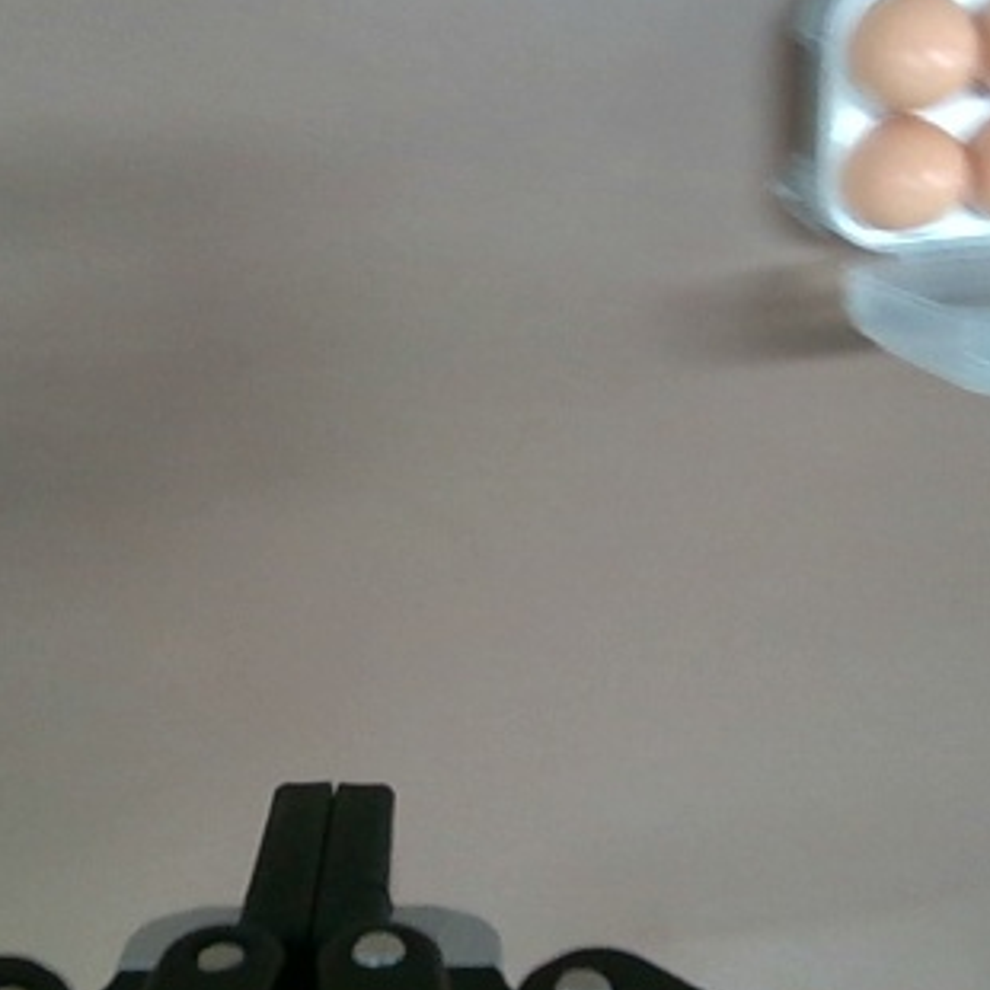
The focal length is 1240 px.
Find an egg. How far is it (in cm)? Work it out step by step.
Pixel: (908, 55)
Edge pixels: (871, 7), (954, 90)
Size in the image = sqrt((954 - 871)**2 + (90 - 7)**2) = 117 px
Actual size ~ 4.1 cm
Depth = focal length * actual size / size in the image = 1240 * 4.1 / 117 = 43.5 cm
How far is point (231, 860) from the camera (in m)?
0.561
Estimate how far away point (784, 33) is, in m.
0.460
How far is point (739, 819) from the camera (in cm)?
58.8
